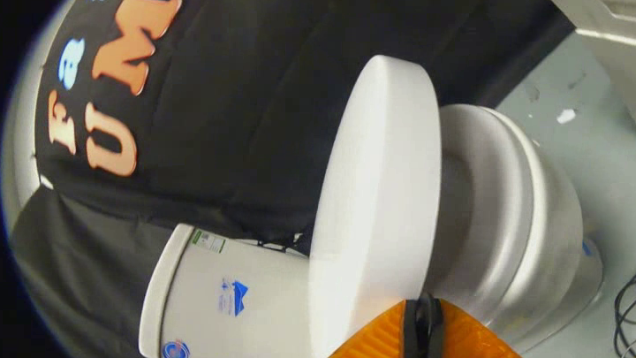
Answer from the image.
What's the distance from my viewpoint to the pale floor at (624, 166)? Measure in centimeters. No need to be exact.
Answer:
33 cm
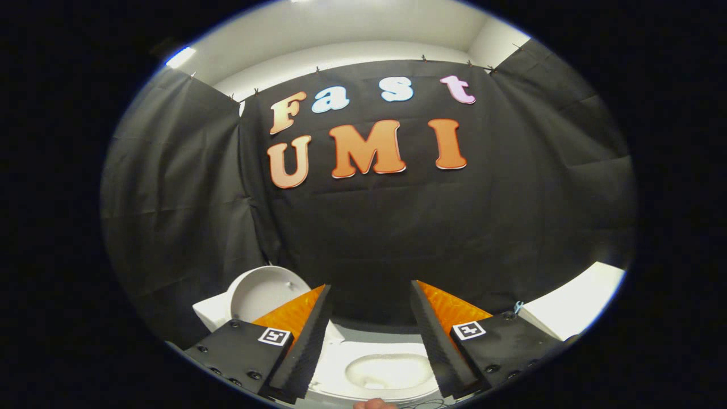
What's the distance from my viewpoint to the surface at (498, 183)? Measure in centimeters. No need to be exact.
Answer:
84 cm
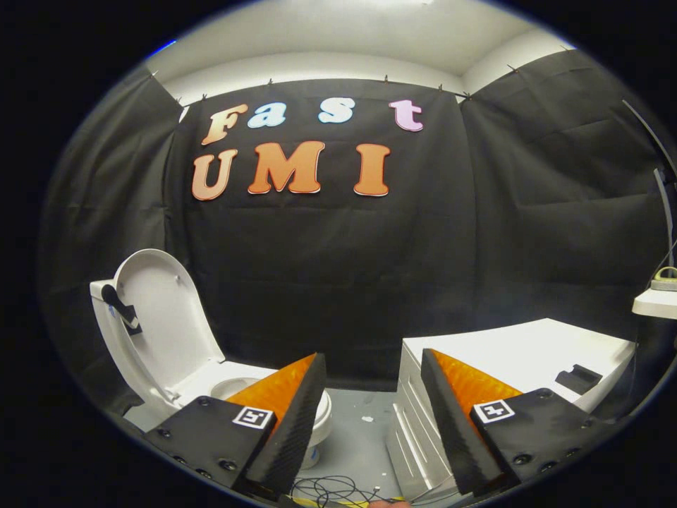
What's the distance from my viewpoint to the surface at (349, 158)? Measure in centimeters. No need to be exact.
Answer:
111 cm
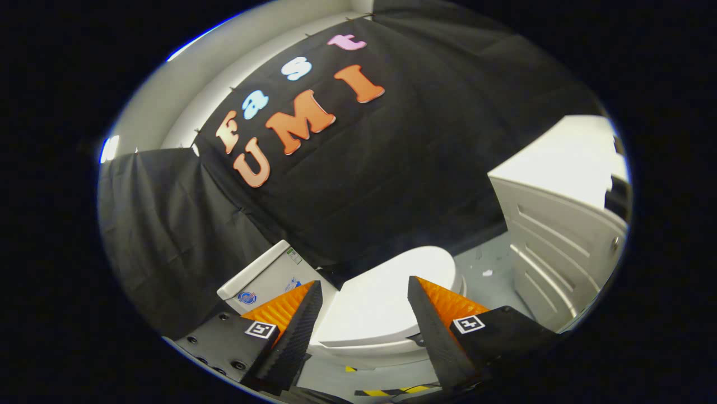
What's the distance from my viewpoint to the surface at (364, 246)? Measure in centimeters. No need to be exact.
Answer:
121 cm
